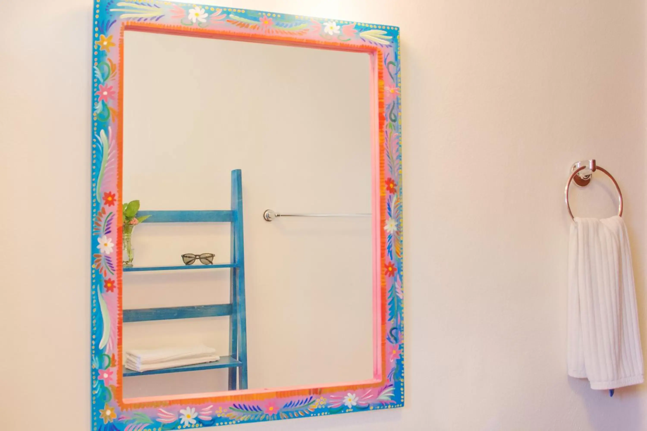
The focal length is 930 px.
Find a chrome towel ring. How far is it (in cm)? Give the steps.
Pixel: (587, 179)
Opposite edges: (571, 169), (622, 198)
Size in pixels = sqrt((622 - 571)^2 + (198 - 169)^2) = 59 px
Actual size: about 13.9 cm
Depth = focal length * actual size / size in pixels = 930 * 13.9 / 59 = 219.1 cm
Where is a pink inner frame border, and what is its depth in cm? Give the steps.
Pixel: (376, 221)
Opposite edges: (275, 38), (290, 395)
Size in pixels = sqrt((290 - 275)^2 + (395 - 38)^2) = 357 px
Actual size: about 77.7 cm
Depth = focal length * actual size / size in pixels = 930 * 77.7 / 357 = 202.4 cm
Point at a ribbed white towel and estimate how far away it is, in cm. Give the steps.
Pixel: (603, 305)
Opposite edges: (596, 218), (608, 388)
Size in pixels = sqrt((608 - 596)^2 + (388 - 218)^2) = 170 px
Actual size: about 39.9 cm
Depth = focal length * actual size / size in pixels = 930 * 39.9 / 170 = 218.3 cm
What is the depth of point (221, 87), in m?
1.936
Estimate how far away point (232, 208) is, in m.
1.931
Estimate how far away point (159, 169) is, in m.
1.885
